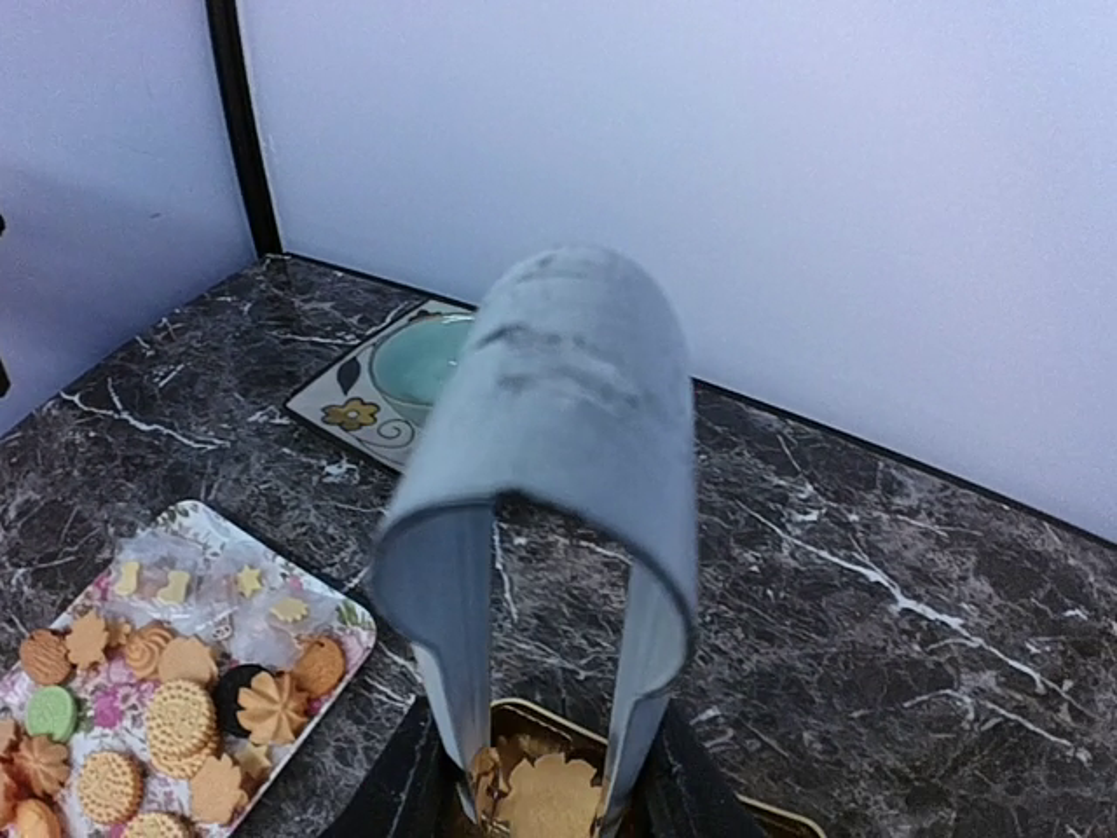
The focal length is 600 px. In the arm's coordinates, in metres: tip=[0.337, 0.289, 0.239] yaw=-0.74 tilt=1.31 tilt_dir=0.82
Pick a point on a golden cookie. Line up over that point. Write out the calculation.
Golden cookie: at (47, 667)
Spot straight below the gripper: (544, 724)
Offset right in the picture ≈ -0.331 m
Offset up in the picture ≈ 0.070 m
Picture right, in the arm's axes = (cos(yaw), sin(yaw)) = (cos(-0.74), sin(-0.74)) = (0.738, -0.674)
Picture up, in the arm's axes = (-sin(yaw), cos(yaw)) = (0.674, 0.738)
Move = offset right × picture right + offset up × picture up = -0.331 × (0.738, -0.674) + 0.070 × (0.674, 0.738) = (-0.197, 0.275) m
Goal = tip + move = (0.337, 0.289) + (-0.197, 0.275) = (0.140, 0.564) m
Distance to move = √((-0.197)² + 0.275²) = 0.338 m
Lined up to begin with (within 0.02 m)? 0.338 ≥ 0.02, so no
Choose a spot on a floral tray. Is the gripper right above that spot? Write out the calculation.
Floral tray: at (114, 699)
Spot straight below the gripper: (544, 724)
Offset right in the picture ≈ -0.272 m
Offset up in the picture ≈ 0.065 m
Picture right, in the arm's axes = (cos(yaw), sin(yaw)) = (cos(-0.74), sin(-0.74)) = (0.738, -0.674)
Picture up, in the arm's axes = (-sin(yaw), cos(yaw)) = (0.674, 0.738)
Move = offset right × picture right + offset up × picture up = -0.272 × (0.738, -0.674) + 0.065 × (0.674, 0.738) = (-0.157, 0.231) m
Goal = tip + move = (0.337, 0.289) + (-0.157, 0.231) = (0.180, 0.520) m
Distance to move = √((-0.157)² + 0.231²) = 0.279 m
Lined up (within 0.02 m)? 0.279 ≥ 0.02, so no
